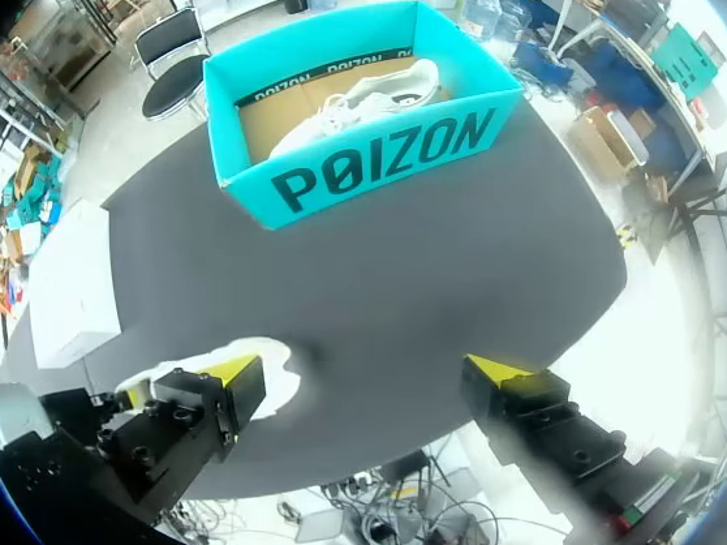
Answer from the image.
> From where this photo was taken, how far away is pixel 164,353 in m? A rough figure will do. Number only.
0.38
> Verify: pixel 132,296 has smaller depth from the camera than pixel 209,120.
no
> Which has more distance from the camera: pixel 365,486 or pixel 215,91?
pixel 365,486
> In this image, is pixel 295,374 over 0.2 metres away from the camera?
yes
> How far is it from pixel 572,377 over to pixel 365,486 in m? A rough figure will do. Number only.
1.14
